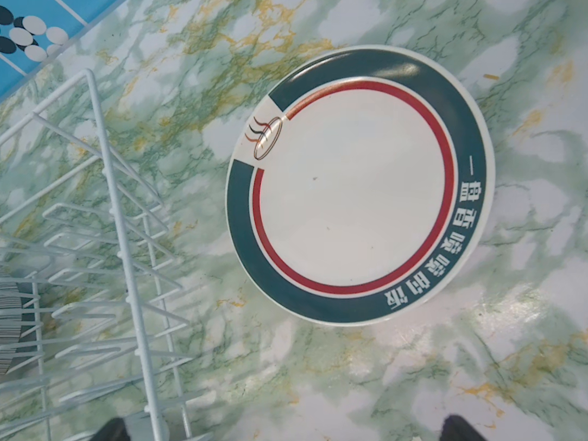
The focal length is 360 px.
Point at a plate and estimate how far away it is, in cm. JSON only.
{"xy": [360, 187], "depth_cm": 25.3}
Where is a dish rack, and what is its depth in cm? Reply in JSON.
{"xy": [78, 241], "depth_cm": 38.2}
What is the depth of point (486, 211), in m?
0.204
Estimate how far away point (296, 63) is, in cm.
31.0
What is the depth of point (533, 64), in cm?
23.7
